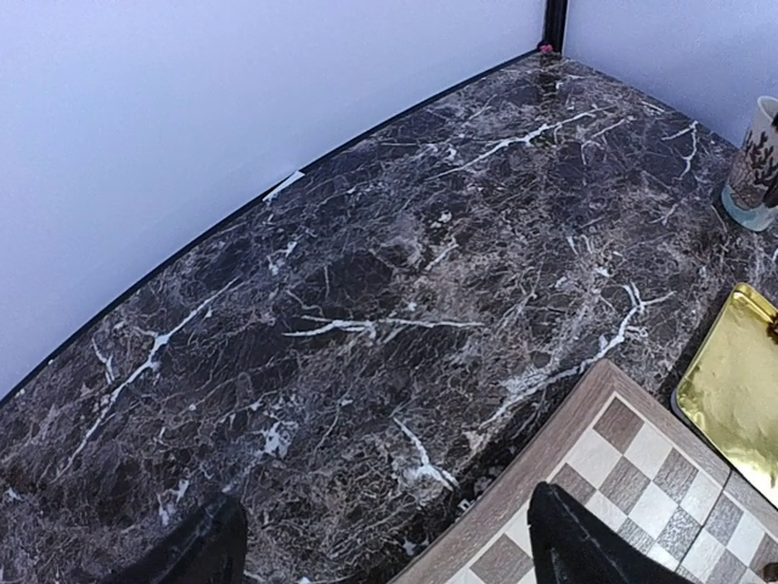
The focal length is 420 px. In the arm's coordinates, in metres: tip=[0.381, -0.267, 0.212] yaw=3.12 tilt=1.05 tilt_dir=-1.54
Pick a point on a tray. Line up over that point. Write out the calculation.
Tray: pixel (727, 389)
Where the gripper would land: (415, 541)
Gap right in the image ≈ 0.279 m
Gap up in the image ≈ 0.077 m
Image right, in the arm's axes = (cos(yaw), sin(yaw)) = (cos(3.12), sin(3.12)) = (-1.000, 0.022)
Image up, in the arm's axes = (-sin(yaw), cos(yaw)) = (-0.022, -1.000)
Move = gap right × image right + gap up × image up = 0.279 × (-1.000, 0.022) + 0.077 × (-0.022, -1.000) = (-0.281, -0.071) m
Target = tip + move = (0.381, -0.267) + (-0.281, -0.071) = (0.100, -0.338) m
Length of the move = √((-0.281)² + (-0.071)²) = 0.290 m
Lined up before moving (within 0.02 m)? 0.290 ≥ 0.02, so no
